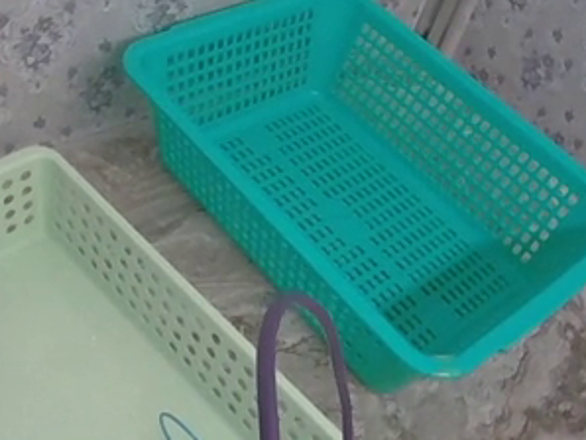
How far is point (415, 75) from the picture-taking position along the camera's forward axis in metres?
0.697

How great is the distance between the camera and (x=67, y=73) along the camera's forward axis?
624mm

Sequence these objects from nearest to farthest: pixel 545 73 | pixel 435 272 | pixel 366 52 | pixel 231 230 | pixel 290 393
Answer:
pixel 290 393 → pixel 231 230 → pixel 435 272 → pixel 366 52 → pixel 545 73

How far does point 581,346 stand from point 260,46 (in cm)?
37.4

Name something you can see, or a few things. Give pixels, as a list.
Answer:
- thin dark purple cable (270, 413)

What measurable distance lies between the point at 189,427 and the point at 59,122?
29.7 cm

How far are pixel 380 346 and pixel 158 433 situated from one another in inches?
6.13

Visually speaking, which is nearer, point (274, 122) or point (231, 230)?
point (231, 230)

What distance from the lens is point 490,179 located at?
675 mm

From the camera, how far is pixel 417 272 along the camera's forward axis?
2.129 ft

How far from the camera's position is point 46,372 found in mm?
511

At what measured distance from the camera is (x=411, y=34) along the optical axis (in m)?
0.694

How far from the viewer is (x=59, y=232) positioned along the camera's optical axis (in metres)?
0.568

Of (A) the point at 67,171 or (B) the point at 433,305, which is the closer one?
(A) the point at 67,171

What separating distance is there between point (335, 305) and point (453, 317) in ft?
0.489

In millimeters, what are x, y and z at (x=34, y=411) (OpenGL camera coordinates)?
(-167, -124, -491)

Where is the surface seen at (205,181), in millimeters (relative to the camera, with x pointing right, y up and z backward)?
(-68, 30, -593)

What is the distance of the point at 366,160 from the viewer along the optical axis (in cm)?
72.4
